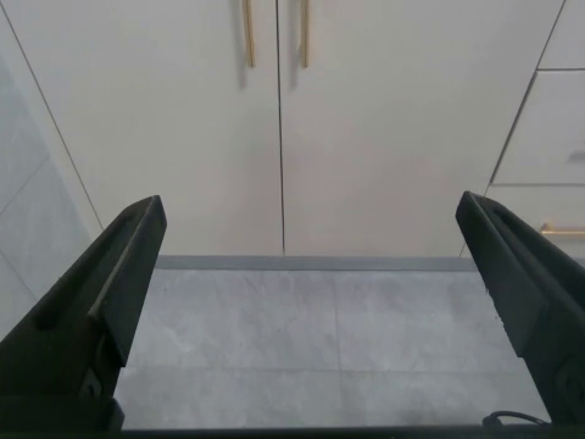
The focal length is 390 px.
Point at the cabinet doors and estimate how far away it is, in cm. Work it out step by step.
Location: (384, 110)
Opposite edges: (282, 128), (510, 128)
Size in the image = 510 - 282 = 228 px
Real size ~ 38.8 cm
Distance = focal length * real size / size in the image = 390 * 38.8 / 228 = 66.4 cm
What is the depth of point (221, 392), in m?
0.77
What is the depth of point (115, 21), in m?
0.55
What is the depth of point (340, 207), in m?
0.79
